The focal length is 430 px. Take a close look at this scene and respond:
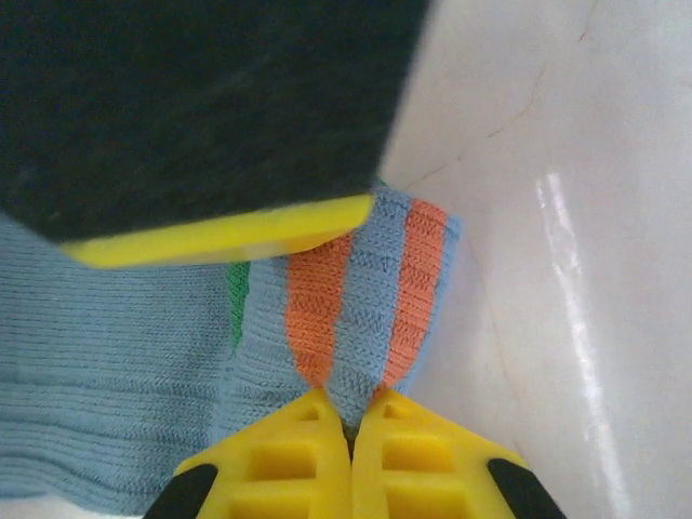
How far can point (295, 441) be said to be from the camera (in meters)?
0.07

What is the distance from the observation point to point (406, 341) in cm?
9.2

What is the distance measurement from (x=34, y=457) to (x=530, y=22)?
0.653 feet

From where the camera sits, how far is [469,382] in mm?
114

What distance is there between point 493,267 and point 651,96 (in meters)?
0.07

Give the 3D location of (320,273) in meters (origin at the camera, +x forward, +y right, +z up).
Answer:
(0.089, -0.005, -0.003)

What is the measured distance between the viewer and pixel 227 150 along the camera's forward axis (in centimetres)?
3.9

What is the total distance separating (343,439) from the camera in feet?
0.23

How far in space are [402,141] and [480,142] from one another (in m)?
0.02

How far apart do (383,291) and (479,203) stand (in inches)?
2.03

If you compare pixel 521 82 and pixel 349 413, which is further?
pixel 521 82

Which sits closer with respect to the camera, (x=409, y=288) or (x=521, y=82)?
(x=409, y=288)

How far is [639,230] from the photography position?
11.8 centimetres

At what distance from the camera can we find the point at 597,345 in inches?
4.45

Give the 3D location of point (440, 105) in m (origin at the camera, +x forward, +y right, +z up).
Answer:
(0.131, 0.029, 0.047)

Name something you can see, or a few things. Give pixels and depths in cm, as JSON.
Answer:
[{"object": "blue-grey sock", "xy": [108, 357], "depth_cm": 12.3}]

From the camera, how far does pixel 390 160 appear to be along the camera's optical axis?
12.9 centimetres
